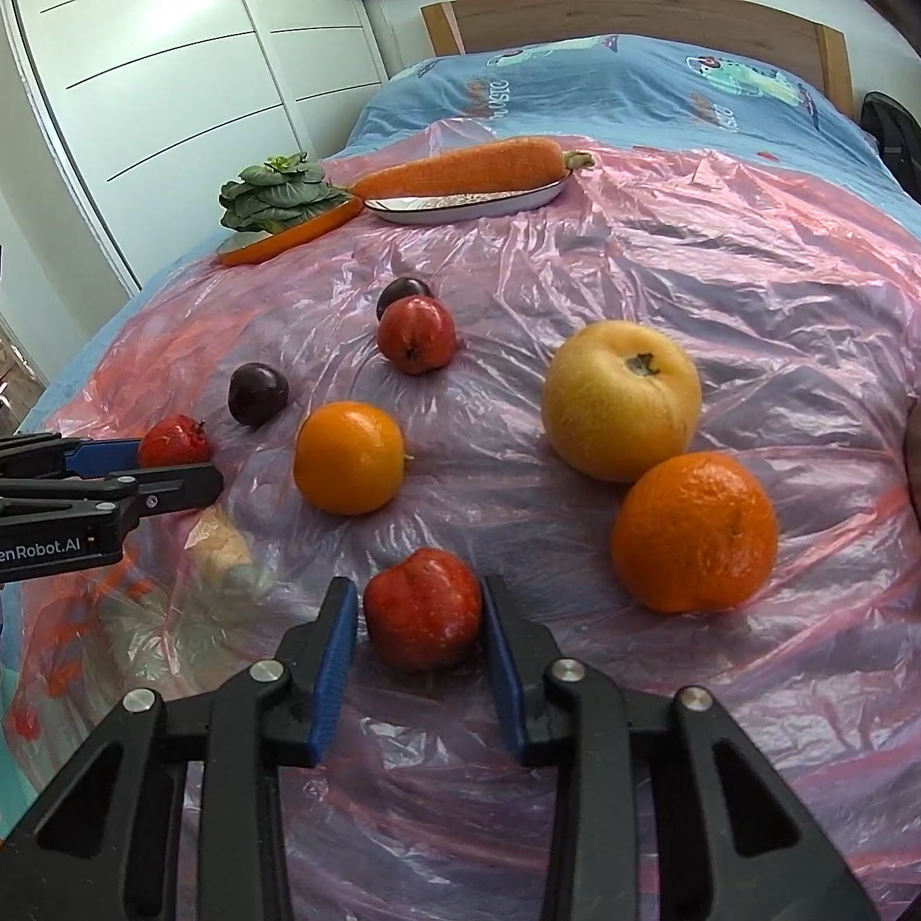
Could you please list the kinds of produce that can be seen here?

Small red fruits, dark round fruits, orange citrus fruits, a yellow round fruit, a carrot and a leafy green vegetable

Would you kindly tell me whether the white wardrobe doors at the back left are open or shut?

Shut

Ignore everything else; how wide is the small red wax apple near x=422, y=608 (centimeters)?

2.9 centimeters.

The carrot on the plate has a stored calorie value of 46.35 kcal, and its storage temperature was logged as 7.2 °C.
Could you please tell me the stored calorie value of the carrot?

46.35 kcal

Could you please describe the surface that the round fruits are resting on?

They are resting on a crinkled, translucent pink plastic sheet spread over a bed.

